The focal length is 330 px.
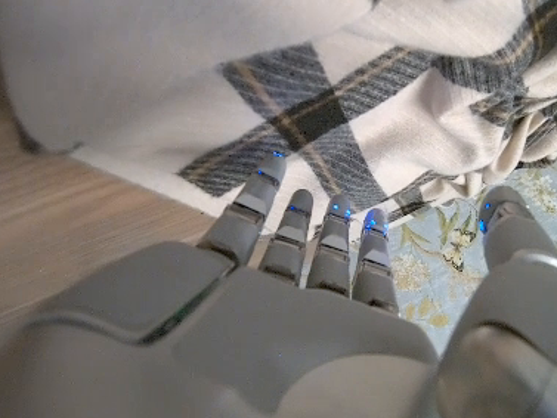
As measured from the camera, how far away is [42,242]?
23.1 centimetres

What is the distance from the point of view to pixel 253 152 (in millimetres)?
201

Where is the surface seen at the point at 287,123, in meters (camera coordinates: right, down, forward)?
(0.007, -0.044, 0.186)

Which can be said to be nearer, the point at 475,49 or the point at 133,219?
the point at 475,49

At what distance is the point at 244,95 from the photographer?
0.157 m

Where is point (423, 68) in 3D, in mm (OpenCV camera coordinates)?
(84, -76, 177)

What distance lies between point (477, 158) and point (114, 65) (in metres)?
0.234

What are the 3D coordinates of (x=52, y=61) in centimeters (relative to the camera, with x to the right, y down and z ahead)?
(-6.2, -3.9, 11.3)

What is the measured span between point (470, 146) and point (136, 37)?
21.5 centimetres

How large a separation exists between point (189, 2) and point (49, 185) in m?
0.125

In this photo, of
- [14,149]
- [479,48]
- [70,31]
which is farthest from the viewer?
[14,149]

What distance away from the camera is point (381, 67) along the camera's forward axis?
165 millimetres

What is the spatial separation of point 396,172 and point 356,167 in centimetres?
3.7

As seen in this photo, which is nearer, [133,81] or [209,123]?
[133,81]

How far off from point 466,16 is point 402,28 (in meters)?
0.033

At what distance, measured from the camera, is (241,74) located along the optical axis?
0.475ft

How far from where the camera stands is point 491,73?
16.1cm

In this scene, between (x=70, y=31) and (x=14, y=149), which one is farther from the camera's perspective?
(x=14, y=149)

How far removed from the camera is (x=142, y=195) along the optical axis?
0.221 metres

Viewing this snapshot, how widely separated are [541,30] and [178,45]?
0.195 meters

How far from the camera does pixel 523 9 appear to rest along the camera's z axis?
0.143m

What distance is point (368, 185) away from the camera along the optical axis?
0.853ft

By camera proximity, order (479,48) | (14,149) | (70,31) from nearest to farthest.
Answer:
(70,31) < (479,48) < (14,149)
